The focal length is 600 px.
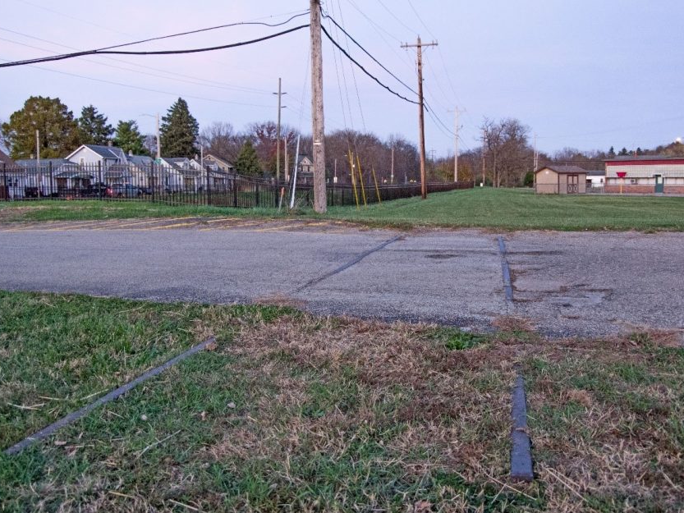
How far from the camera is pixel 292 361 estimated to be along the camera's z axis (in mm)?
4070

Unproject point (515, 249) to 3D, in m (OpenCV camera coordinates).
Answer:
(3.06, -0.13, 10.41)

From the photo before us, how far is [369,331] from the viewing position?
477cm

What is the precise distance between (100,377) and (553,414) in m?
2.71

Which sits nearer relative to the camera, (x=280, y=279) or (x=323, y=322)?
(x=323, y=322)

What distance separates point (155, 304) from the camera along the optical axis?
19.4 ft

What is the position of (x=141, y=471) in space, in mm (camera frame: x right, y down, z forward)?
(-867, 934, 2632)

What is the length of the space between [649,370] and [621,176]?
65343 mm

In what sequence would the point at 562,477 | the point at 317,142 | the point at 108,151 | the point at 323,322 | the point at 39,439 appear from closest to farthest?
the point at 562,477 < the point at 39,439 < the point at 323,322 < the point at 317,142 < the point at 108,151

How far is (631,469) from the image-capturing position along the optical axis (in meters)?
2.47

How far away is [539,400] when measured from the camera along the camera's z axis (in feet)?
10.6

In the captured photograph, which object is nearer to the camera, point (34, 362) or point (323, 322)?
point (34, 362)

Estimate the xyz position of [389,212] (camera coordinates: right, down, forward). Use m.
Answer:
(1.72, -1.59, 21.37)

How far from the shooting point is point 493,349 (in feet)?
13.8

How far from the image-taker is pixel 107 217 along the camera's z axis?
18656 mm

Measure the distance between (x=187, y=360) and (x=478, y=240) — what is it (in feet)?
28.5

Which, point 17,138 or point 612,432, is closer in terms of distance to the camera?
point 612,432

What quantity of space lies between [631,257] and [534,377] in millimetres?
6238

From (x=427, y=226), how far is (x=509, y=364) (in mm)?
11076

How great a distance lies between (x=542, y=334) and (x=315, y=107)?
15.1m

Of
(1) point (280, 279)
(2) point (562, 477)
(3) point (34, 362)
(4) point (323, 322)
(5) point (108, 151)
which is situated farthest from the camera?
(5) point (108, 151)

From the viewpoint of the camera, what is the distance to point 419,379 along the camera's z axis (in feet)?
11.9

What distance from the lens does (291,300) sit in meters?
6.06
